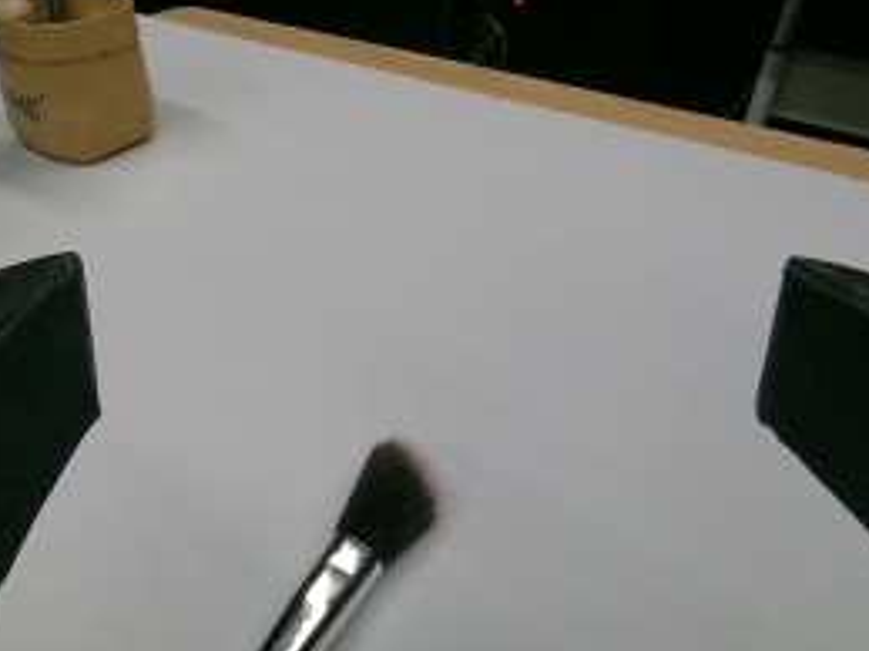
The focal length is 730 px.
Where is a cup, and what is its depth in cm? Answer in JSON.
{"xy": [75, 72], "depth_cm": 36.7}
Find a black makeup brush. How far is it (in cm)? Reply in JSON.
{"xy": [367, 541], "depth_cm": 18.7}
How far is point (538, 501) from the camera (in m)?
0.208
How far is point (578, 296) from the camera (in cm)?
29.0
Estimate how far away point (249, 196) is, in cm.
36.2
